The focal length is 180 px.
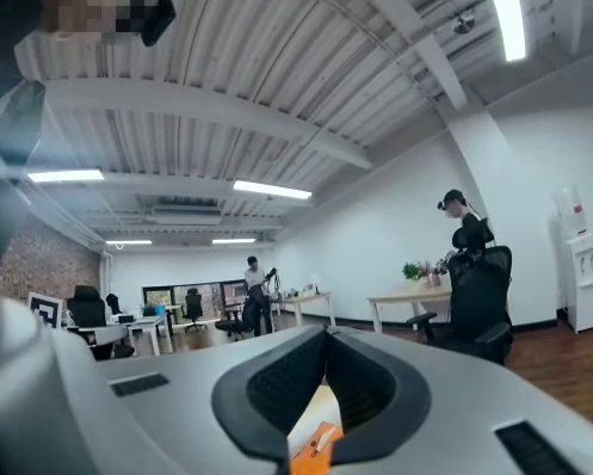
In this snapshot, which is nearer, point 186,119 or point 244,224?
point 186,119

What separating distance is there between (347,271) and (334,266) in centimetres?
37.9

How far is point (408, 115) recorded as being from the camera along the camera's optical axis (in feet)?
6.184

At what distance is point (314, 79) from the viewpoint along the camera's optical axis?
1.479 meters

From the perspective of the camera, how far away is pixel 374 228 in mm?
2793

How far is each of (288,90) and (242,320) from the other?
3.185 meters

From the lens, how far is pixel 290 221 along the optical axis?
5097 mm

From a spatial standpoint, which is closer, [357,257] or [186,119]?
[186,119]

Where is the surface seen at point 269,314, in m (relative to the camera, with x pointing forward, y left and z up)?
(3.381, 0.557, -1.487)

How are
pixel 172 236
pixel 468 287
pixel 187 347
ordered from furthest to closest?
pixel 172 236 → pixel 187 347 → pixel 468 287

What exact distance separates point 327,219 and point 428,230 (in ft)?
6.952

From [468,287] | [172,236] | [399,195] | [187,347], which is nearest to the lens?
[468,287]

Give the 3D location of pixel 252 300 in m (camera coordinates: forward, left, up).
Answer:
(2.934, 0.749, -1.037)

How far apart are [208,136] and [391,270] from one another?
3.216m

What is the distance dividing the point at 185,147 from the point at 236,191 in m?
1.189

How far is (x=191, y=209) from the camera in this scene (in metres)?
3.509

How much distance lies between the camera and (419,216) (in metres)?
2.121

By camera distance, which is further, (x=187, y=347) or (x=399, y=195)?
(x=187, y=347)

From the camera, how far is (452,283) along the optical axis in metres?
1.009

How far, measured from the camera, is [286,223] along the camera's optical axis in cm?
526.9

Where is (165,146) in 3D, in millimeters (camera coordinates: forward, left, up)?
(2054, 1793, 1195)

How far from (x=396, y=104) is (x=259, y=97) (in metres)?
1.660

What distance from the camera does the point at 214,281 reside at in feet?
17.420
